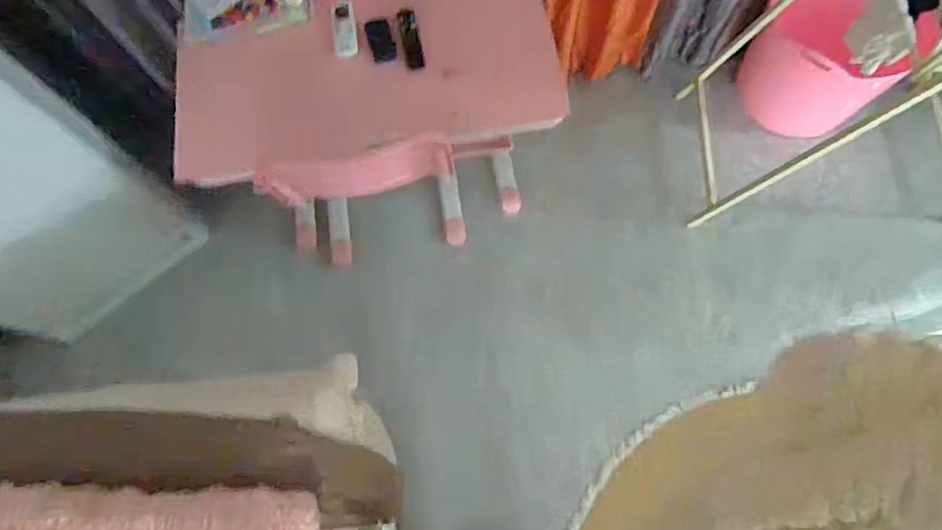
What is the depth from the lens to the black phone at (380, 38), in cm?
121.0
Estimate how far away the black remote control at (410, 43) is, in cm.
121.4
